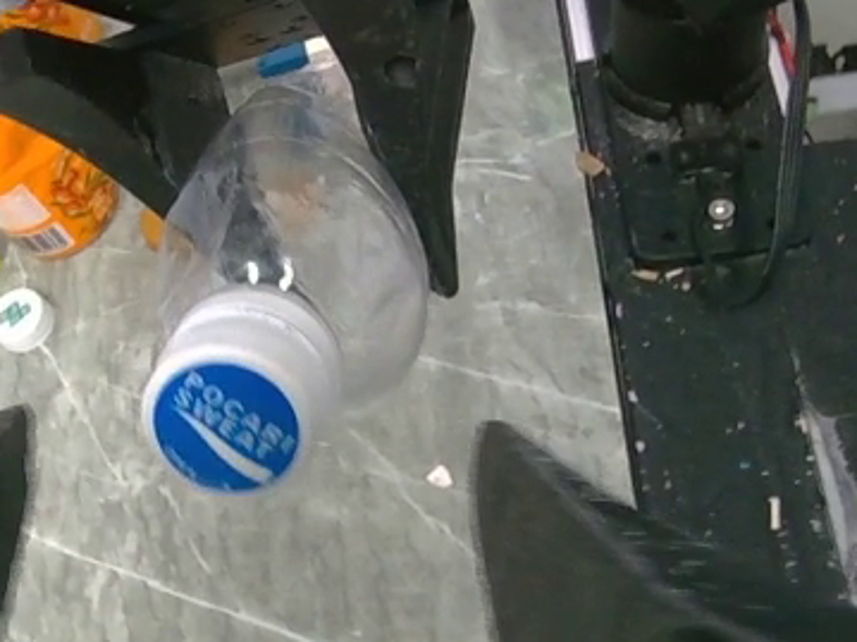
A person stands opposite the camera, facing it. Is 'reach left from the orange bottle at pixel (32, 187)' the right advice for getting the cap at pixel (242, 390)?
yes
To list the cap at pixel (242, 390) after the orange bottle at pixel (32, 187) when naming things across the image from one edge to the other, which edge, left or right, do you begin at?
left
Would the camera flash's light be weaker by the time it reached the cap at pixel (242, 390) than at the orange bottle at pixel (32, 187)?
no
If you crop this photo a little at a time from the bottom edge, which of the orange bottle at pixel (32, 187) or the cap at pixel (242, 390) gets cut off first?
the cap
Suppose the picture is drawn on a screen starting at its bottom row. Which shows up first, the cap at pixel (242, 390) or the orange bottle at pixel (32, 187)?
the cap
